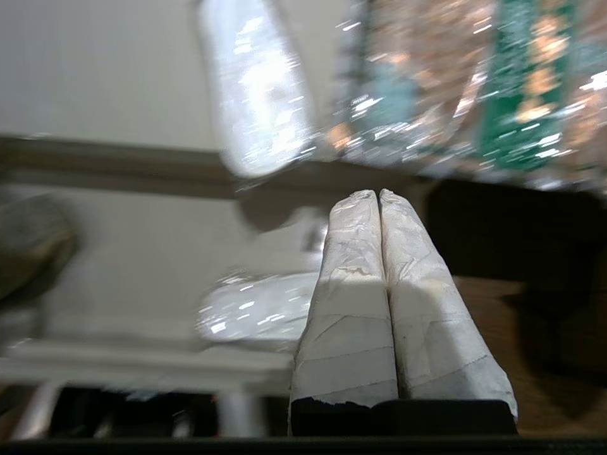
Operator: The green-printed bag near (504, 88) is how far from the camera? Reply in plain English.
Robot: Somewhere near 34.5cm.
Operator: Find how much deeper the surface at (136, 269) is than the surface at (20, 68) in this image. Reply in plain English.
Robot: That's about 15.1cm.
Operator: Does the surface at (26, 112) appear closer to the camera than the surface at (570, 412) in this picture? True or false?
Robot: true
